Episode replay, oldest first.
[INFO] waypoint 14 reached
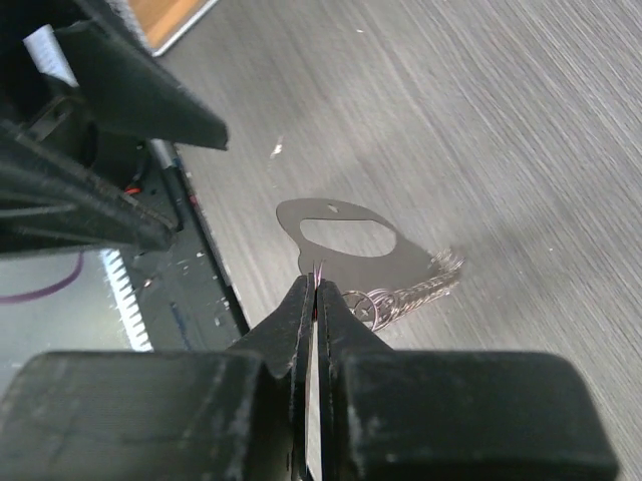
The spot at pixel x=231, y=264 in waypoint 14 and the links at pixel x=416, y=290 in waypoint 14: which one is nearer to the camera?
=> links at pixel x=416, y=290 in waypoint 14
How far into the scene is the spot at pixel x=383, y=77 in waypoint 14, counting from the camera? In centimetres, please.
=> 33
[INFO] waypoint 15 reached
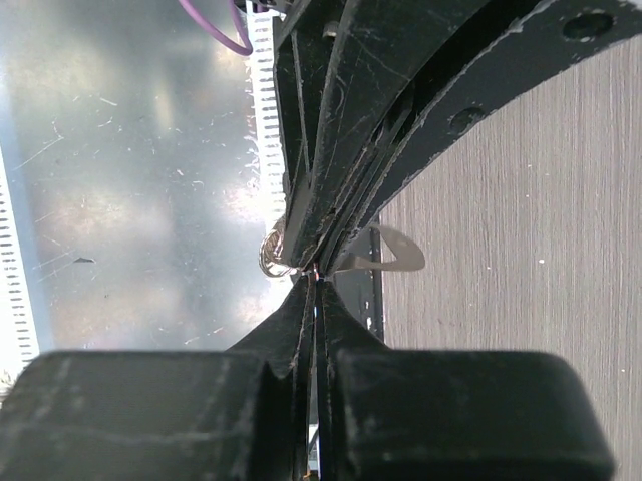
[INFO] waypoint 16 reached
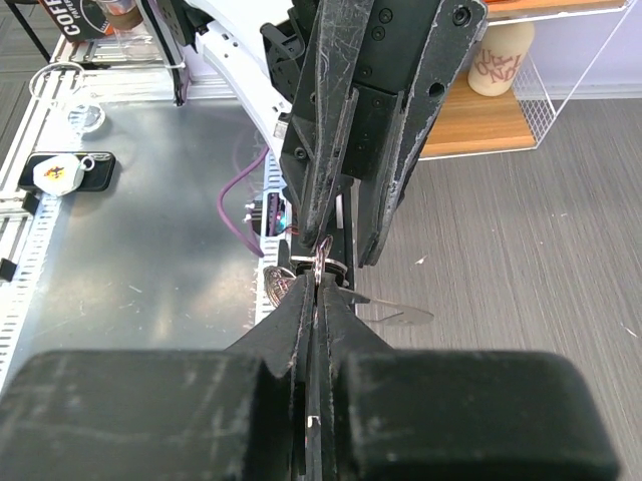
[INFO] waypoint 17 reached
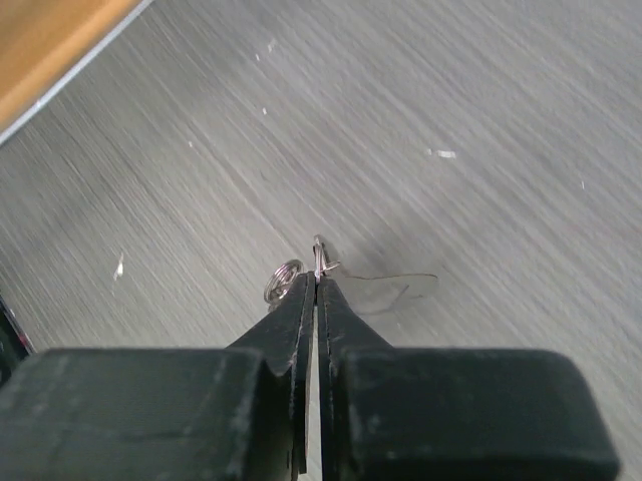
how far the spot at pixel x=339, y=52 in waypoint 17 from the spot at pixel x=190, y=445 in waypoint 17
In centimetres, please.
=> 38
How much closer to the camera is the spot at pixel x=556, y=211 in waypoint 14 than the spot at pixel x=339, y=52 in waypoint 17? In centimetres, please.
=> 8
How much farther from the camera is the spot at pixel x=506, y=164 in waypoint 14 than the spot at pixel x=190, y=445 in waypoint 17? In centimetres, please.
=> 26
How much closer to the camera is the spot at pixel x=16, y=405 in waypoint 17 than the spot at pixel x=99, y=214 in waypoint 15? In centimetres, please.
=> 47
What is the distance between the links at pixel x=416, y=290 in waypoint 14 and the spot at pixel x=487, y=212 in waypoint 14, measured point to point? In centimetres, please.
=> 8
